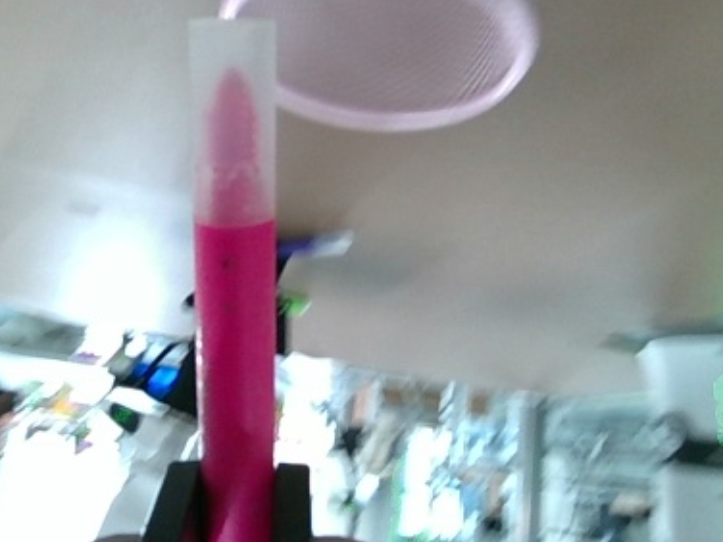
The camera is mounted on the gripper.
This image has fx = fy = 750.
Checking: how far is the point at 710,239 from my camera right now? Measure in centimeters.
57.4 centimeters.

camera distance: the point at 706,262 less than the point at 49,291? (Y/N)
Y.

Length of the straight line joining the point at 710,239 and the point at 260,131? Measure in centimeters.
52.6 centimeters.

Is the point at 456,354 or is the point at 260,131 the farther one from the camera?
The point at 456,354.

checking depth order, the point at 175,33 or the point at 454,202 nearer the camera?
The point at 175,33.

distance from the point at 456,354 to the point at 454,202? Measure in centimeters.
68.2 centimeters.

